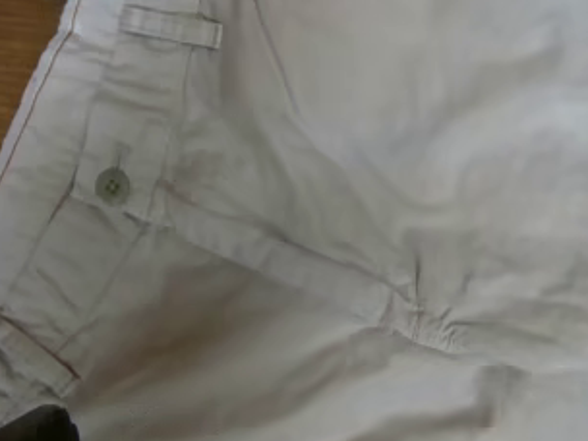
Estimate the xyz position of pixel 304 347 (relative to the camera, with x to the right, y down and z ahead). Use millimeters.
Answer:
(7, 70, 351)

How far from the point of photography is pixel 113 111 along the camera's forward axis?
1.117 ft

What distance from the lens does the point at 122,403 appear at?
35.2 centimetres

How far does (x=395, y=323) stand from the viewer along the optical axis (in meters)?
0.350

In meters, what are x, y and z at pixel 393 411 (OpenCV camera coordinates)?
(0.057, 0.108, 0.354)

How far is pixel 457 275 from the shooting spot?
1.144 ft

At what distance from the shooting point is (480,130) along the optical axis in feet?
1.125

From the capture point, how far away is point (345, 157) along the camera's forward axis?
0.344 metres

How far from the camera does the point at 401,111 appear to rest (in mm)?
342

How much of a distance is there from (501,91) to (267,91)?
0.425 ft

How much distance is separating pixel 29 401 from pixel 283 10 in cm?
25.0

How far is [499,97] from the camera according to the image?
1.121ft

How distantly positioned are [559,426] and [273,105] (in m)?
0.248

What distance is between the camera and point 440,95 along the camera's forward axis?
341mm

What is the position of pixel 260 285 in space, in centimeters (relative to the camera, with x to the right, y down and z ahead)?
(-1.8, 3.5, 34.8)

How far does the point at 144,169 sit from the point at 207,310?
0.273 ft

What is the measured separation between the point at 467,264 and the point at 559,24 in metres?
0.144

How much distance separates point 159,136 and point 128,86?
0.100 feet
